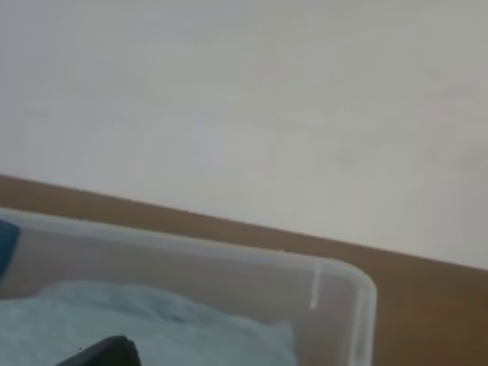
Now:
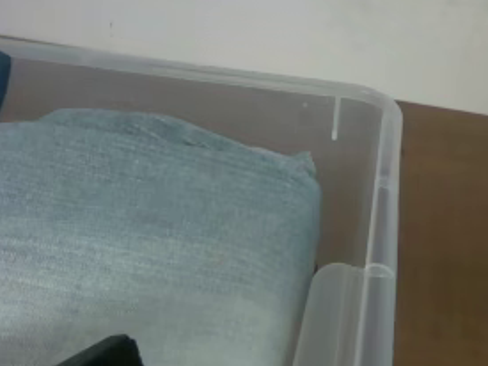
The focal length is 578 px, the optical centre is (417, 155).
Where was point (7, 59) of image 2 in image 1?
[16, 231]
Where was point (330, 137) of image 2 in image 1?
[309, 306]
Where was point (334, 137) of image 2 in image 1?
[313, 307]
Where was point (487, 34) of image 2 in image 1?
[459, 190]
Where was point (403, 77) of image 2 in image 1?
[380, 226]
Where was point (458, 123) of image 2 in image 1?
[431, 273]
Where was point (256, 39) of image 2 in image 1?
[241, 187]
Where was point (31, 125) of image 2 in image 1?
[34, 302]
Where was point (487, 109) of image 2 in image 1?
[459, 259]
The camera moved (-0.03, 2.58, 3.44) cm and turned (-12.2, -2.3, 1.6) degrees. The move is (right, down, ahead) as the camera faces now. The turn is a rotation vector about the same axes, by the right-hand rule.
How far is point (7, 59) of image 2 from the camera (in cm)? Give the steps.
Same point in image 1: (16, 231)
Lens distortion: too large to triangulate
Depth ≈ 26.9 cm
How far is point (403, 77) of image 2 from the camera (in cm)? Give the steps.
Same point in image 1: (380, 226)
Lens distortion: small
Without the rotation = (380, 226) rotated by (12.2, 2.3, -1.6) degrees = (404, 103)
Disparity in y = 103 − 77 = 26 px
Pixels from centre = 103 − 155 = -52 px
Depth = (focal length × move down − pixels from centre × move ahead) / disparity = (578 × 2.58 − (-52) × 3.44) / 26 = (1491.24 − (-178.88)) / 26 = 1670.12 / 26 = 64.2 cm
